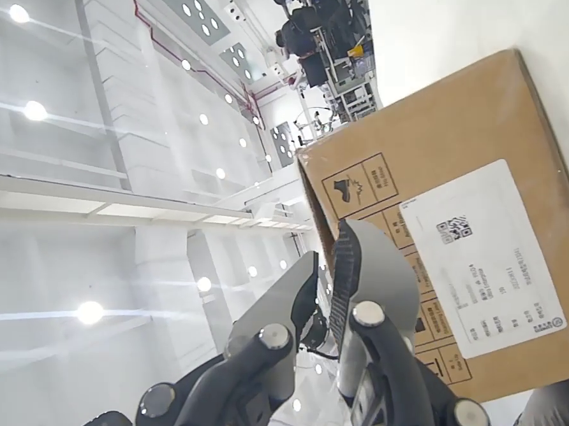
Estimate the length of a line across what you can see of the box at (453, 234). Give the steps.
True span: about 23.2 cm
Opposite edges: (405, 98), (509, 394)
Apparent span = sqrt((509 - 405)^2 + (394 - 98)^2) = 314 px
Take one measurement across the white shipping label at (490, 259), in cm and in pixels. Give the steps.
True span: about 7.6 cm
Opposite edges: (432, 284), (537, 241)
Apparent span = sqrt((537 - 432)^2 + (284 - 241)^2) = 113 px
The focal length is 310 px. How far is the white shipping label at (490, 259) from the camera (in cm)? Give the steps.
Depth = focal length * true span / apparent span = 310 * 7.6 / 113 = 20.8 cm
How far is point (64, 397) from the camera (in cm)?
311.1
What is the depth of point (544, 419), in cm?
85.0
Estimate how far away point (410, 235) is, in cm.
21.9
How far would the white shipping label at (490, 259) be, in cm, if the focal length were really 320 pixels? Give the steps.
Depth = focal length * true span / apparent span = 320 * 7.6 / 113 = 21.5 cm
